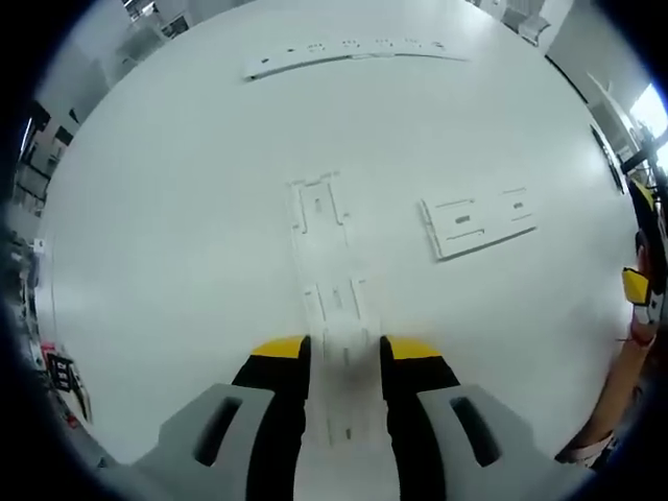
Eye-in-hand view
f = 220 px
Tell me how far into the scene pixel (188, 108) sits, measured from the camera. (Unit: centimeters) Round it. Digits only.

20

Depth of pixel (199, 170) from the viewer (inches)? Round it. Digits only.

7

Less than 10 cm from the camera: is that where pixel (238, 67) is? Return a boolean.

False

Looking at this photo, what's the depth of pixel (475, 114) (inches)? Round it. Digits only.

7

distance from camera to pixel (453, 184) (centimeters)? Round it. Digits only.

16

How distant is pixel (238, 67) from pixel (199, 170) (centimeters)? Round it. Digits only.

18

